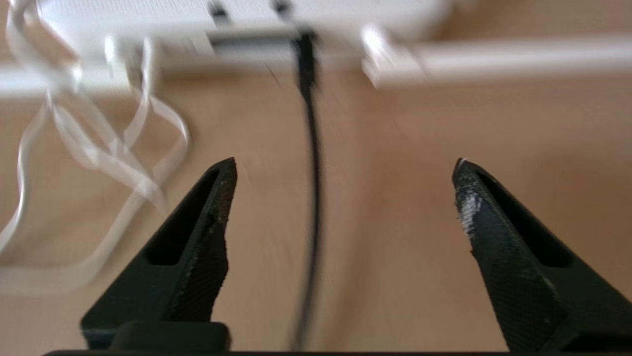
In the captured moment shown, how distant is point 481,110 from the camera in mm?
192

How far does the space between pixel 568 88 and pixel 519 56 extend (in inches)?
1.87

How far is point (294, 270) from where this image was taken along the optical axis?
0.163 m

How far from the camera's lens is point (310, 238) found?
169 millimetres

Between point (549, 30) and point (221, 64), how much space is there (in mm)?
214

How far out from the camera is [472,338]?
0.506 ft

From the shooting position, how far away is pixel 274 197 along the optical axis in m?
0.174

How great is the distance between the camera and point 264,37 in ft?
0.586

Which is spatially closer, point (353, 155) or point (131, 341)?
point (131, 341)

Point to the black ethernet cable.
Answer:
(315, 163)

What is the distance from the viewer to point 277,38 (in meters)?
0.181

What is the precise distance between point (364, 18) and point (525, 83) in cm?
11.1

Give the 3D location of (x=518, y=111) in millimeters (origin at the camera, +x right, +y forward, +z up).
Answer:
(121, 193, 40)

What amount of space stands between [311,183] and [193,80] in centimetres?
9.5

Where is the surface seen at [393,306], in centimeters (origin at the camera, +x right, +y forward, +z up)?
(3.8, 15.9, -6.3)

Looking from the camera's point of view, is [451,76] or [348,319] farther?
[451,76]

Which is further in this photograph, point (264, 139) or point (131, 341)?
point (264, 139)

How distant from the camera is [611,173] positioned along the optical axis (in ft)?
0.610
